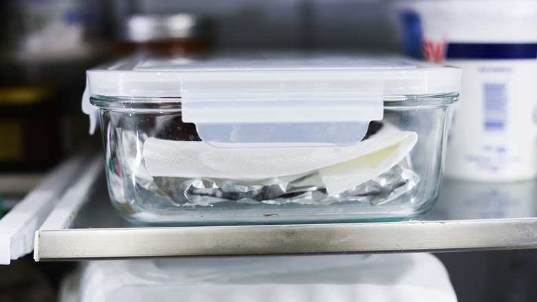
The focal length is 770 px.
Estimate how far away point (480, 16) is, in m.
0.48
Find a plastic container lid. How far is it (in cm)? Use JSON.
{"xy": [272, 92], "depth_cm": 39.1}
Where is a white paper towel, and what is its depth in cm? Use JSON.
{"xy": [281, 160], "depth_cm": 39.9}
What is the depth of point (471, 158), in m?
0.51
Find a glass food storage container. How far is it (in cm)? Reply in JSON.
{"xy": [272, 136], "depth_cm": 39.6}
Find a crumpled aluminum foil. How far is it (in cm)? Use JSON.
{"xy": [286, 189], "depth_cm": 40.7}
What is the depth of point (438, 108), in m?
0.41
